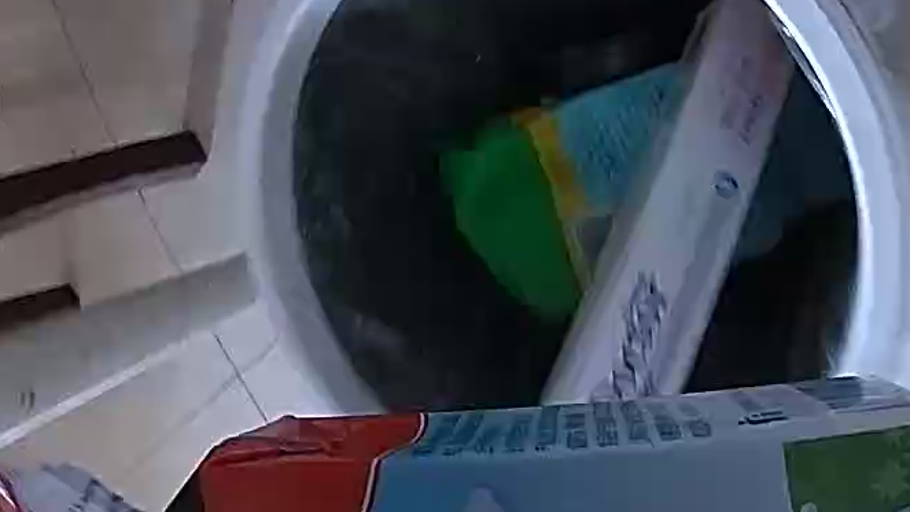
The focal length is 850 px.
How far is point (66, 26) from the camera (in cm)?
82.4
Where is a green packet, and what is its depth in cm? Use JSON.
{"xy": [509, 201], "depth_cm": 36.6}
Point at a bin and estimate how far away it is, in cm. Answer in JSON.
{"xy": [283, 63], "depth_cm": 29.9}
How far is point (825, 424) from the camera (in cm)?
8.9
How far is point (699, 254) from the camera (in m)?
0.278
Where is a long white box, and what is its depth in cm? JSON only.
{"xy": [681, 201], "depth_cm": 28.0}
